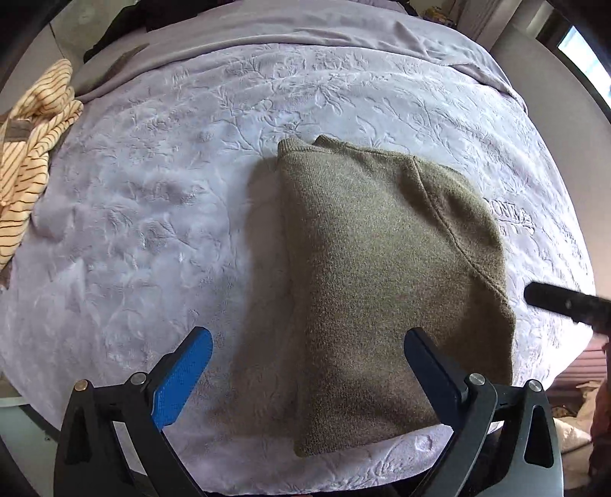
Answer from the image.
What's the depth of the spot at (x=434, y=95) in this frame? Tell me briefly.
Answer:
Close to 304 mm.
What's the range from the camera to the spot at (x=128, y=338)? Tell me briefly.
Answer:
Depth: 177 mm.
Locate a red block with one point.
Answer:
I can't find the red block in this picture.
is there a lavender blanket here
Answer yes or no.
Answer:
yes
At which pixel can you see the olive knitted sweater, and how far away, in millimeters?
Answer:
(x=382, y=268), 173 mm
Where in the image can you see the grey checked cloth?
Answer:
I can't spot any grey checked cloth.
